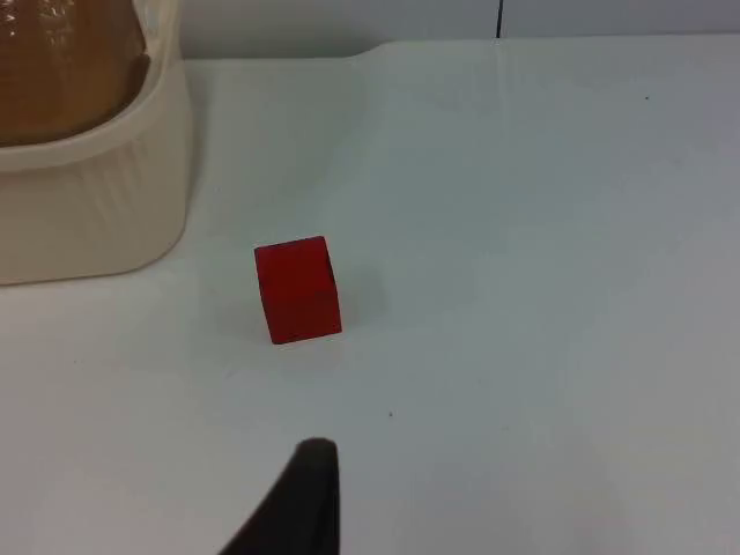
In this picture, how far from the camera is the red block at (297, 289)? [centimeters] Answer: about 44.9 centimeters
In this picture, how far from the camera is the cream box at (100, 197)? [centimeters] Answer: about 47.4 centimeters
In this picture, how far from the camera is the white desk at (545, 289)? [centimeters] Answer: about 50.5 centimeters
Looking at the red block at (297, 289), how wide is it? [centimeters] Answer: about 4.9 centimeters
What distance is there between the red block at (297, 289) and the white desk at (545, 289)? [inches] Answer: about 7.1 inches
